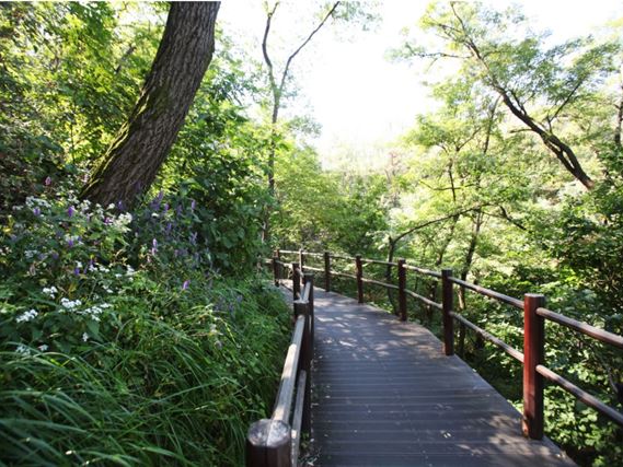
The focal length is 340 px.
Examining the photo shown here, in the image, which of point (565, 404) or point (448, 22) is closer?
point (565, 404)

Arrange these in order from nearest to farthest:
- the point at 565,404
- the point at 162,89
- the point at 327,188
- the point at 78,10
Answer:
the point at 162,89 < the point at 78,10 < the point at 565,404 < the point at 327,188

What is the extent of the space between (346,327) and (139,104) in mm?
4049

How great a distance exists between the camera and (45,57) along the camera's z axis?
3.32 meters

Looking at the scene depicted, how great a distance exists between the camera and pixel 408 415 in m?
2.61

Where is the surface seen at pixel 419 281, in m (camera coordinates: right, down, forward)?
(3.85, 1.72, 12.49)

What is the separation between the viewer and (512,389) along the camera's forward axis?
7.69m

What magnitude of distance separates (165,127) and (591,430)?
618cm

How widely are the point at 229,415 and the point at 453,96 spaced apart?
9.27 metres

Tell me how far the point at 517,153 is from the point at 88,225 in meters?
10.1

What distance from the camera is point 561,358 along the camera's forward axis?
13.7 ft

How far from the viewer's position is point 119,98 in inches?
146

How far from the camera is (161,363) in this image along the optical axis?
1631mm

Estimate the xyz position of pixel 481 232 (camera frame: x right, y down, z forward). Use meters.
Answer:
(4.44, -0.03, 9.27)

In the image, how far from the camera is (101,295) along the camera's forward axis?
1804mm

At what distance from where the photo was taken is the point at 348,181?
23.2 m

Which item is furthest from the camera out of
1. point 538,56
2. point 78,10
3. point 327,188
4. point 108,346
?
point 327,188

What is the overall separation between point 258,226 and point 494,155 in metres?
6.90

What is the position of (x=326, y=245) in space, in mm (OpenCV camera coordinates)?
(628, 516, 14651)

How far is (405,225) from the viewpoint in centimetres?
992

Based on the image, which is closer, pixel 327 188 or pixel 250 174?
pixel 250 174

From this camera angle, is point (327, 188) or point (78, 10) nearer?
point (78, 10)

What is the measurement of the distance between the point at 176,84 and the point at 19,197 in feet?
4.67
